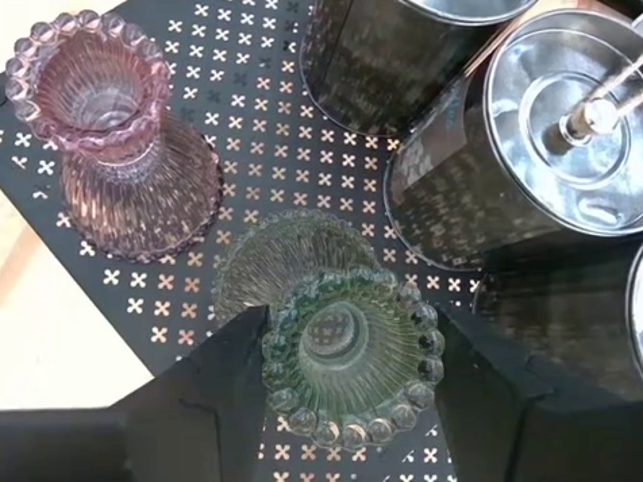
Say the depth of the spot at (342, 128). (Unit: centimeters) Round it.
Roughly 22 cm from the viewpoint.

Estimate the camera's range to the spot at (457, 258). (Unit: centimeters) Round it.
Roughly 20 cm.

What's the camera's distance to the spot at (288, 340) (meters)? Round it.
0.09 m or so.

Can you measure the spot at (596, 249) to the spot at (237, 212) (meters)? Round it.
Around 0.14 m, point to point.

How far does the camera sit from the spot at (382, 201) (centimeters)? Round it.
That's 22 cm.

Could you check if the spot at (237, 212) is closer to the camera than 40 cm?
Yes

